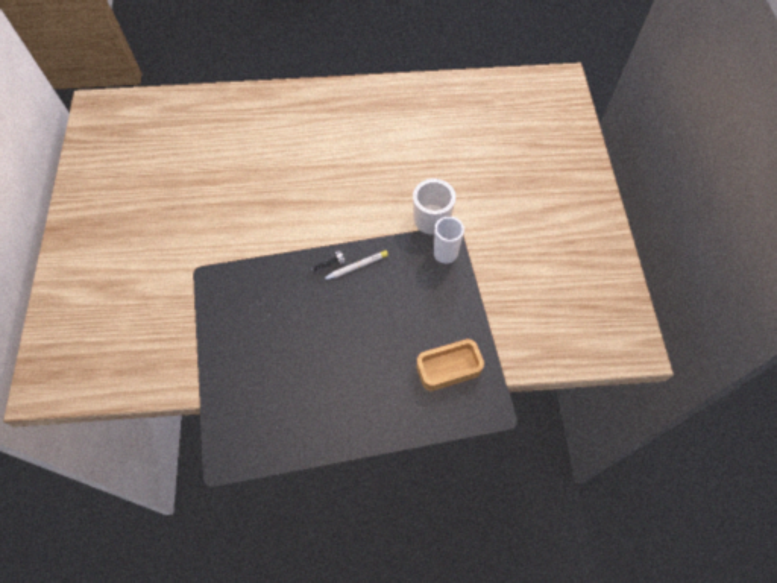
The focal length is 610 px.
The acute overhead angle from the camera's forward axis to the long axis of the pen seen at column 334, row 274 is 65°.
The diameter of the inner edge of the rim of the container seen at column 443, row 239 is 3.6 centimetres.
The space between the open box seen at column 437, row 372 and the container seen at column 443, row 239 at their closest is 13.2 centimetres.
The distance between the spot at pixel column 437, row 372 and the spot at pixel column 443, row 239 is 18.3 centimetres.
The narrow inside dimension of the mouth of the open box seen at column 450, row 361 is 3.6 centimetres.
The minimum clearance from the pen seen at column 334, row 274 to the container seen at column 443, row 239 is 6.8 centimetres.
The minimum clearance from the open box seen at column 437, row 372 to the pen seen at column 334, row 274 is 16.5 centimetres.
